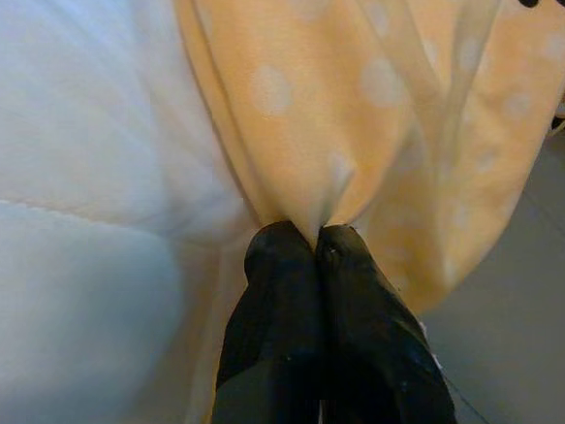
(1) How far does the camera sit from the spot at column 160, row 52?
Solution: 3.5 in
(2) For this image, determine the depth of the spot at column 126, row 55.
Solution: 3.4 in
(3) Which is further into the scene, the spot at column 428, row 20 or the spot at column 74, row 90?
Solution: the spot at column 428, row 20
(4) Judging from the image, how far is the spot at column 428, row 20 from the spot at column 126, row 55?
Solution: 3.4 in
